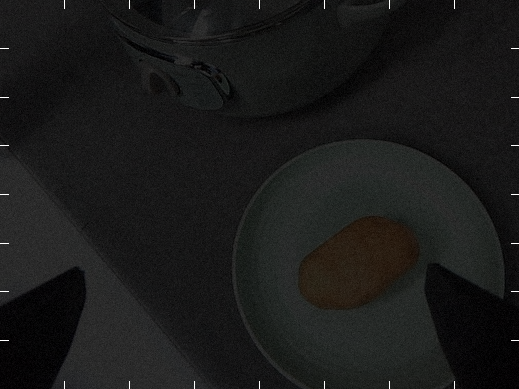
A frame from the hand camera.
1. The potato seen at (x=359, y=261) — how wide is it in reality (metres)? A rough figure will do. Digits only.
0.05
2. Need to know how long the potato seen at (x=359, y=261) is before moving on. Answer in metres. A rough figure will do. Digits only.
0.09
